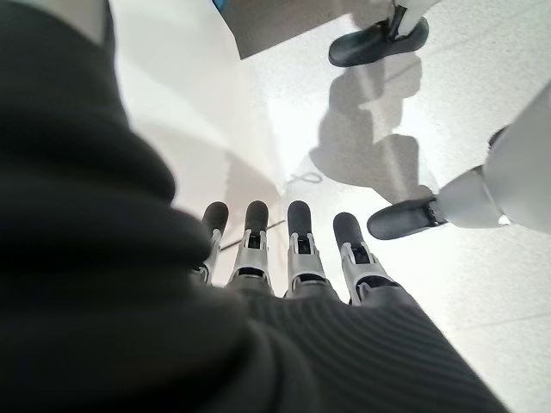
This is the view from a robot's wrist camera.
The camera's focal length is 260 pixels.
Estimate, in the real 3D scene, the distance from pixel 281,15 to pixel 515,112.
About 49.9 cm.
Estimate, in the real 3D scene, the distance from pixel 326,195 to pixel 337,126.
About 14.9 cm.
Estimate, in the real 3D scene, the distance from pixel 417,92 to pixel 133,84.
About 52.9 cm.
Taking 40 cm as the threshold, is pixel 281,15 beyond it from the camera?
Yes.
